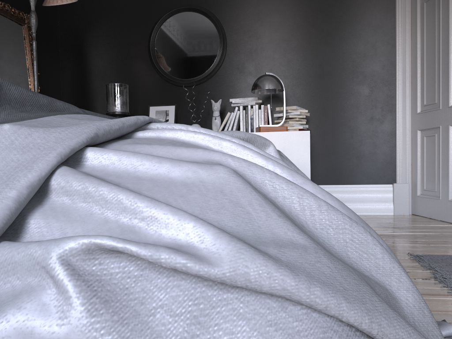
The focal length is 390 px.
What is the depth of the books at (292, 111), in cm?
413.6
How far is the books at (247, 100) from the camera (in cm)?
421.5
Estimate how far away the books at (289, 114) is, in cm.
411.7
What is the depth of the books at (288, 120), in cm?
412.6
